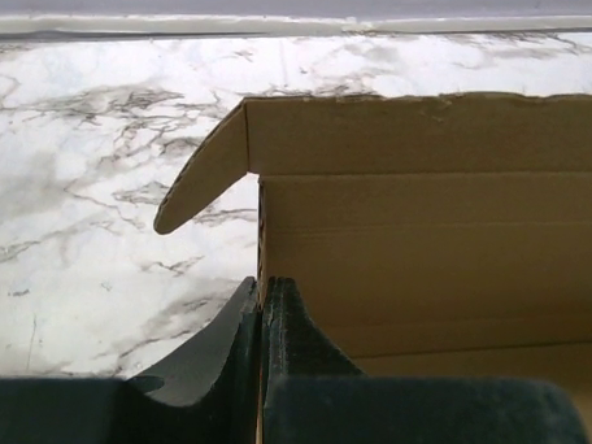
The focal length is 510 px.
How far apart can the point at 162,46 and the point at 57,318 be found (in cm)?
24.3

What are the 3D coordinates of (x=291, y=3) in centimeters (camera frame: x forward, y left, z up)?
(44.7, 0.4, 19.2)

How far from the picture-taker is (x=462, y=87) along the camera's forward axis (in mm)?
392

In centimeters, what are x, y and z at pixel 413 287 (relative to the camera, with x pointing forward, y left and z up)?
(20.4, -4.7, -2.6)

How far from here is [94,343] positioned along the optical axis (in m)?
0.258

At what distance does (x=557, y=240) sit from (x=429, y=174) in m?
0.073

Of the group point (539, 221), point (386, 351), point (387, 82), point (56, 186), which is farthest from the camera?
point (387, 82)

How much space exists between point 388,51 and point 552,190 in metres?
0.287

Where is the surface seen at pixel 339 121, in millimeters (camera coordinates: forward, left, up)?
(129, -11, 25)

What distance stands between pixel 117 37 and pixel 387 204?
1.151 feet

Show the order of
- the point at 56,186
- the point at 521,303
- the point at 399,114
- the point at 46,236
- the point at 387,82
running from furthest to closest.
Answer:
1. the point at 387,82
2. the point at 56,186
3. the point at 46,236
4. the point at 521,303
5. the point at 399,114

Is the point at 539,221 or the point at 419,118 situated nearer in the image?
the point at 419,118

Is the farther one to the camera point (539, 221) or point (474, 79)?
point (474, 79)

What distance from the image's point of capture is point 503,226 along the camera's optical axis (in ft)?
0.571

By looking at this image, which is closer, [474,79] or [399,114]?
[399,114]

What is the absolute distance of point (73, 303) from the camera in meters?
0.271

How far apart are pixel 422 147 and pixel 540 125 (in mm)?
33

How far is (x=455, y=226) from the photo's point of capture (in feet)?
0.560

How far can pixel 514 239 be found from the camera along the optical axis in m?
0.182

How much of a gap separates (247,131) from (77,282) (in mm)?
194

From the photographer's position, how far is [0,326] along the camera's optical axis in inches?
10.28

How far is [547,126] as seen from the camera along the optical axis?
139 mm

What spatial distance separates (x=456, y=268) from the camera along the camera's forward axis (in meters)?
0.195
